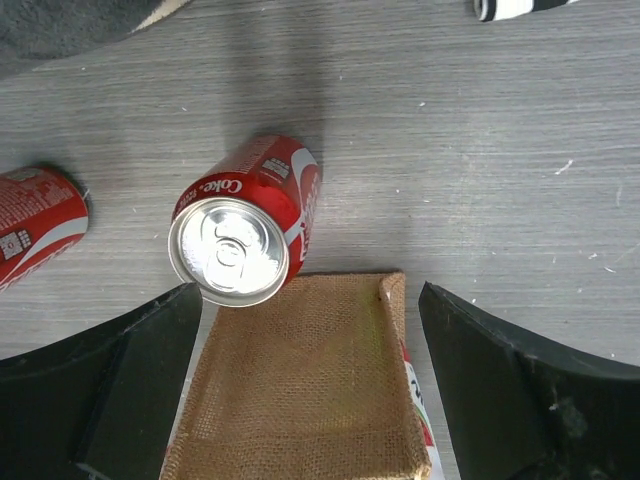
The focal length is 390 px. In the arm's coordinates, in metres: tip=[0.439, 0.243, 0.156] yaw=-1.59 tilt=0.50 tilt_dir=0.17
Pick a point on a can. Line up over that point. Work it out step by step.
Can: at (243, 220)
Where the gripper would land: (332, 196)
Gap right in the image ≈ -0.030 m
Gap up in the image ≈ 0.020 m, after correcting for the viewing angle (in raw pixels, the point is below the landing spot)
Image right, in the arm's axes = (cos(yaw), sin(yaw)) = (cos(-1.59), sin(-1.59)) = (-0.019, -1.000)
Image up, in the arm's axes = (-sin(yaw), cos(yaw)) = (1.000, -0.019)
Move = gap right × image right + gap up × image up = -0.030 × (-0.019, -1.000) + 0.020 × (1.000, -0.019) = (0.021, 0.030) m
New position = tip + move = (0.439, 0.243) + (0.021, 0.030) = (0.460, 0.273) m
Length of the move = √(0.021² + 0.030²) = 0.037 m
Lined up before moving (within 0.02 m)? 0.037 ≥ 0.02, so no
